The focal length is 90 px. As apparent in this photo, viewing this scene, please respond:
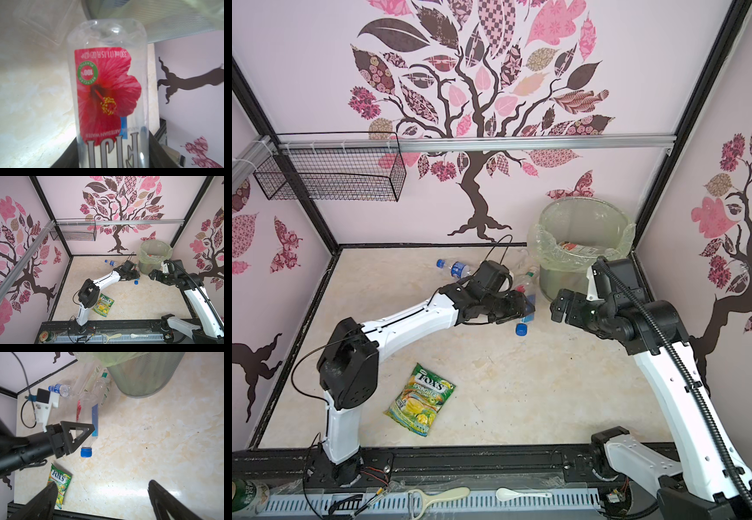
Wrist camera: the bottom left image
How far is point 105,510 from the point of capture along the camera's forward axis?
0.381 m

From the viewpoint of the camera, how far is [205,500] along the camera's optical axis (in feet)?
0.985

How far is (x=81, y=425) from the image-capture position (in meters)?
0.216

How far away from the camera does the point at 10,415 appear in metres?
0.628

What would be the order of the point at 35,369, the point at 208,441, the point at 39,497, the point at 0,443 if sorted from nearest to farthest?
the point at 39,497
the point at 0,443
the point at 208,441
the point at 35,369

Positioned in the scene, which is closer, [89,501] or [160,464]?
[160,464]

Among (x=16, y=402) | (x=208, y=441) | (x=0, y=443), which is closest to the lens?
(x=0, y=443)

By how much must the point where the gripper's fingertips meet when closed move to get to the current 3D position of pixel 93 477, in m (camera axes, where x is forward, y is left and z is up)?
(0.310, 0.071, -0.121)

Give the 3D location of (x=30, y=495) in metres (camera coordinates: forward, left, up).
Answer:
(0.514, 0.476, -0.324)

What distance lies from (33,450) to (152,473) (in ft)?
1.149

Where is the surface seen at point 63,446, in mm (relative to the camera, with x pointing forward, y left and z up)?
(187, 101, -20)

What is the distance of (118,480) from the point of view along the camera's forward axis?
0.373 m

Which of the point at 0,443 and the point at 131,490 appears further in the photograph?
the point at 131,490

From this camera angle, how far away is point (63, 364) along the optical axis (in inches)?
20.67

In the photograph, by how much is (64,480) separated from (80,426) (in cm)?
33.3

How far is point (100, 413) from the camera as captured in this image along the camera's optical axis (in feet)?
1.367

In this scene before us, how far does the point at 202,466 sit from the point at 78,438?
360mm

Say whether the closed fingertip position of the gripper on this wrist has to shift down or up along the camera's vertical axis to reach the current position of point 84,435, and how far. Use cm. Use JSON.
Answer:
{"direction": "up", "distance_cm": 4.8}

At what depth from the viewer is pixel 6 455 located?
0.153 metres

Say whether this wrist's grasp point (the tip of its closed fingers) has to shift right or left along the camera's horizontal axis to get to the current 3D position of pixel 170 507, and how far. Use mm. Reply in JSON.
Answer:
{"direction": "right", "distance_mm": 51}

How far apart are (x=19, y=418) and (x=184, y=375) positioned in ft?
3.126

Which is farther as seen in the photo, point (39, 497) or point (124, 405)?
point (124, 405)

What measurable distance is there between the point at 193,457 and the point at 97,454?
0.321 metres

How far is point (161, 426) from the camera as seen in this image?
1.127 ft

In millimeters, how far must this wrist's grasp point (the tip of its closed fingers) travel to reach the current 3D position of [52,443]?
136

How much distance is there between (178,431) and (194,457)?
0.261 feet

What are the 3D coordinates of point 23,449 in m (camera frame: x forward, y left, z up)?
(0.166, 0.172, -0.025)
